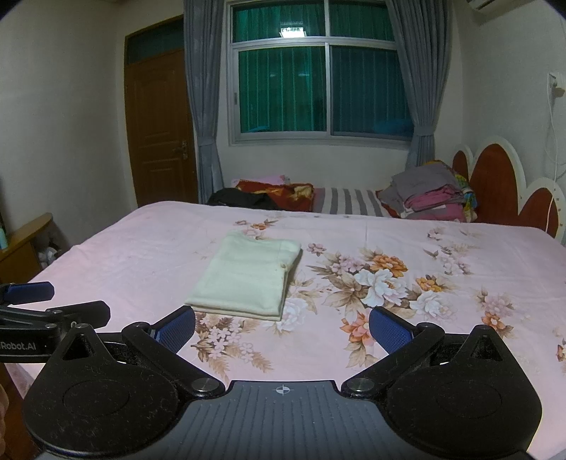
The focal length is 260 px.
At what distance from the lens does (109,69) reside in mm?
1816

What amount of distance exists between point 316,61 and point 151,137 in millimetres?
1734

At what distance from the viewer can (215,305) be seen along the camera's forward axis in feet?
1.472

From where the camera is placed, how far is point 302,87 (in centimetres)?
197.8

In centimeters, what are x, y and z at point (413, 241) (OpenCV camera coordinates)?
(37.9, -0.8, 70.4)

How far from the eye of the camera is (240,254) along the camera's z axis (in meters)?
0.568

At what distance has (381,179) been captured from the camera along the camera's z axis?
2.150 m

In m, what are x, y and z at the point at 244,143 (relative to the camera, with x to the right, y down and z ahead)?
(-0.347, -0.908, 2.225)

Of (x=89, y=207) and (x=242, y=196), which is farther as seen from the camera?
(x=89, y=207)

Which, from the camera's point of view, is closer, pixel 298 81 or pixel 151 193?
pixel 298 81

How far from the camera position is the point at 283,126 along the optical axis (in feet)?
7.067

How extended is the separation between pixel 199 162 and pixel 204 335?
2.083 metres

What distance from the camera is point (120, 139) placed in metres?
2.275

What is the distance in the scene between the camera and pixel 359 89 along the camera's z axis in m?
1.901

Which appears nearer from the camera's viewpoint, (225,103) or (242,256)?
(242,256)

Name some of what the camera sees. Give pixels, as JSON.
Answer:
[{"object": "wooden nightstand", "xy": [24, 245]}]

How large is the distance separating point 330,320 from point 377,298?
11.3 cm

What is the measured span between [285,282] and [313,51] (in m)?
2.189
